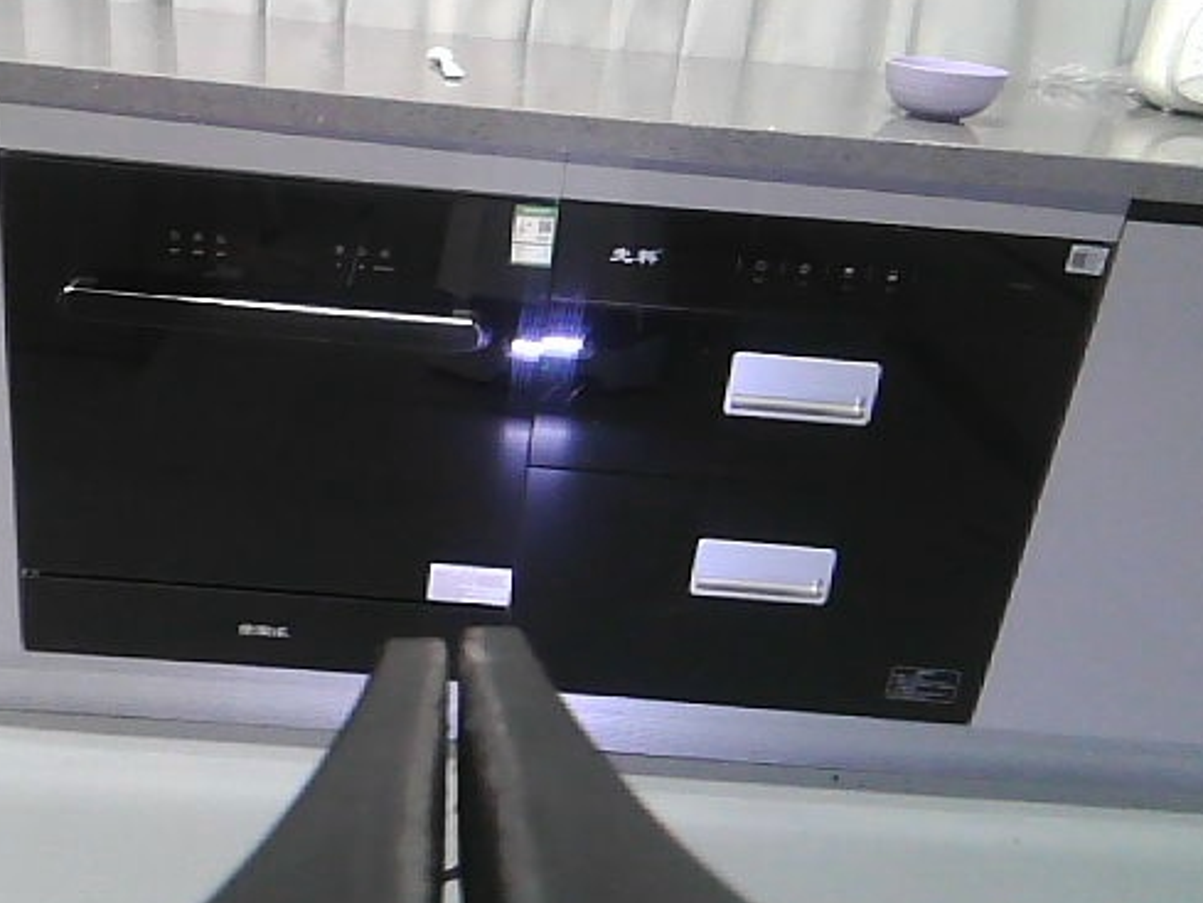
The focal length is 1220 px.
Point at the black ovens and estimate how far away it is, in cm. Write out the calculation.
Location: (274, 439)
Edges: (14, 401), (1039, 484)
Size in the image = sqrt((1039 - 14)**2 + (484 - 401)**2) = 1028 px
Physical size ~ 115.6 cm
Distance = focal length * physical size / size in the image = 1220 * 115.6 / 1028 = 137.2 cm
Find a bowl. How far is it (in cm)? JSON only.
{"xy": [945, 84], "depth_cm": 133.4}
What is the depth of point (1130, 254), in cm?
129.0
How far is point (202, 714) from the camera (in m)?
1.545
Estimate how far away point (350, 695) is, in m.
1.529
